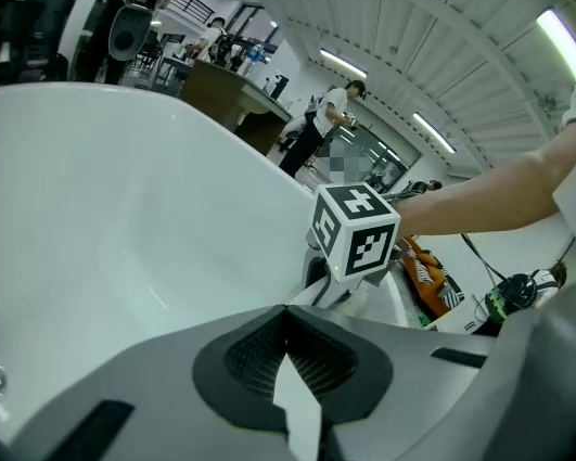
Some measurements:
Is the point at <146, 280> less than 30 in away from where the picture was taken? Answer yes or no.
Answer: Yes.
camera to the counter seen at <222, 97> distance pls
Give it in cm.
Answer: 68.6
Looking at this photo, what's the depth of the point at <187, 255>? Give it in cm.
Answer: 37.7
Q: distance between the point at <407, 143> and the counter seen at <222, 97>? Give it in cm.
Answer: 563.1
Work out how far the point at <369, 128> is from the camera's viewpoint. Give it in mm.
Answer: 4384
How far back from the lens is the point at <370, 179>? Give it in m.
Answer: 4.877
